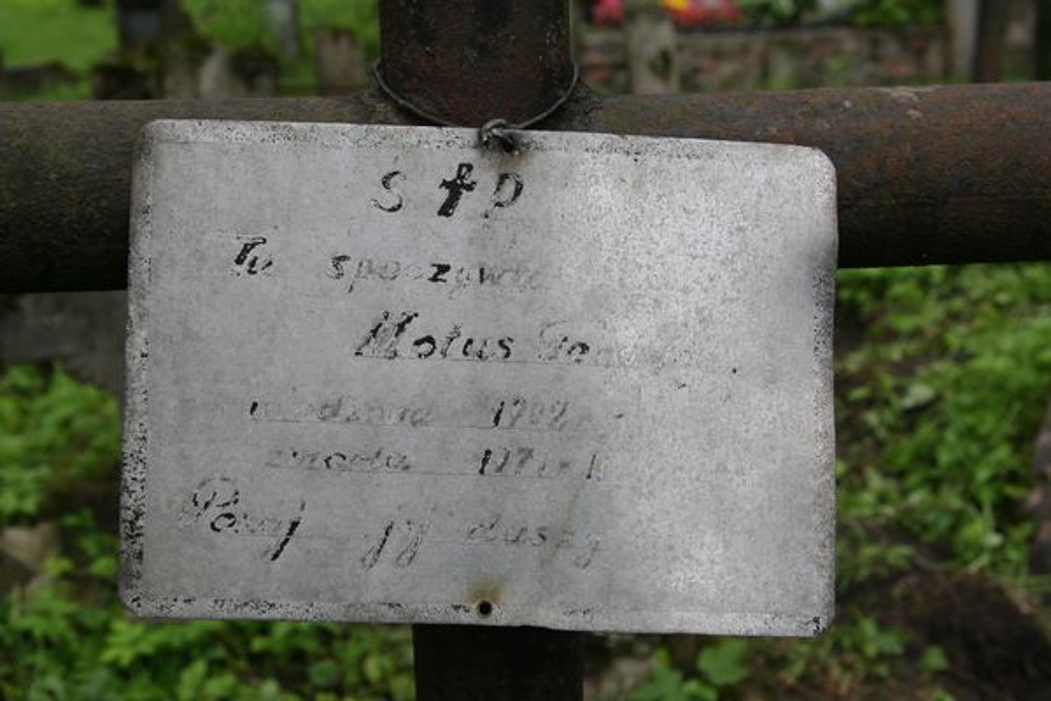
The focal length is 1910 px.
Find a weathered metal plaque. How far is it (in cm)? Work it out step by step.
Pixel: (480, 379)
Edge pixels: (128, 363), (827, 400)
Apparent span = sqrt((827 - 128)**2 + (400 - 363)**2) = 700 px
Real span ~ 26.4 cm
Depth = focal length * real span / apparent span = 1910 * 26.4 / 700 = 72.0 cm
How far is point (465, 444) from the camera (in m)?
0.72
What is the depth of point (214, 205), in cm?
71.9
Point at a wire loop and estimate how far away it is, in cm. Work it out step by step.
Pixel: (491, 127)
Edge pixels: (380, 90), (549, 116)
Apparent span = sqrt((549 - 380)**2 + (116 - 90)**2) = 171 px
Real span ~ 6.4 cm
Depth = focal length * real span / apparent span = 1910 * 6.4 / 171 = 71.5 cm
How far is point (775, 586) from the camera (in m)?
0.72
